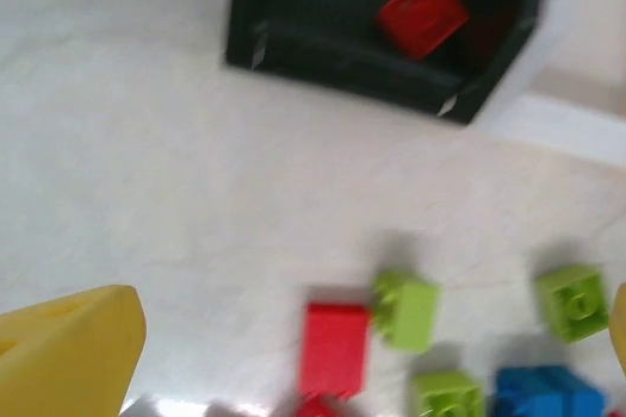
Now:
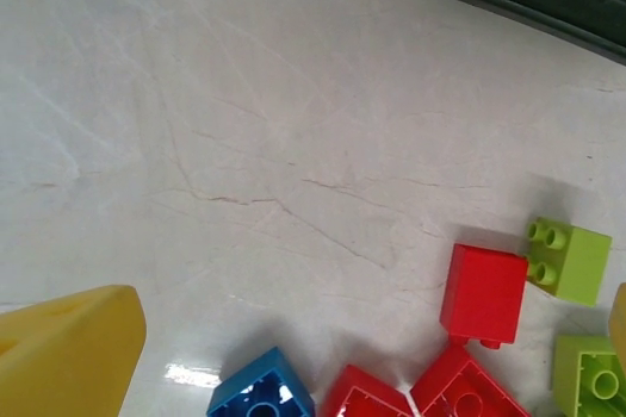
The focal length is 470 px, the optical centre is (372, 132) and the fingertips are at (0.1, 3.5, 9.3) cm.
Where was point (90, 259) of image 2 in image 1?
out of view
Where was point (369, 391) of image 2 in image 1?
out of view
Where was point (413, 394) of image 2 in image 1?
out of view
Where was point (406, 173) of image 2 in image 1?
[250, 242]
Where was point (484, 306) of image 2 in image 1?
[330, 361]
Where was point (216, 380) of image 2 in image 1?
out of view
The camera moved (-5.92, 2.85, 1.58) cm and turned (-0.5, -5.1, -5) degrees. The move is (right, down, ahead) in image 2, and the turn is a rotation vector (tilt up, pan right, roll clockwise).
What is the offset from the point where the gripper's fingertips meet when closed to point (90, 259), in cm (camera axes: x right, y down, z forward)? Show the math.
Match in image 1: out of view, so can't triangulate
Depth ≈ 19.6 cm
Right of the camera ≈ -11.9 cm
Down from the camera ≈ 5.4 cm
Offset = (right, down, depth) − fingertips = (-11.9, 5.4, 19.6) − (0.1, 3.5, 9.3) = (-12.0, 1.9, 10.3) cm
Between the fingers? no
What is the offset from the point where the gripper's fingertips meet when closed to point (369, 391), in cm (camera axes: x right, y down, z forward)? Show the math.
Match in image 1: out of view, so can't triangulate
Depth ≈ 19.1 cm
Right of the camera = (x − centre x) × depth ÷ focal length = (369 − 372) × 19.1 ÷ 470 = -0.1 cm
Down from the camera = (y − centre y) × depth ÷ focal length = (391 − 132) × 19.1 ÷ 470 = 10.5 cm
Offset = (right, down, depth) − fingertips = (-0.1, 10.5, 19.1) − (0.1, 3.5, 9.3) = (-0.2, 7.0, 9.8) cm
Between the fingers? no
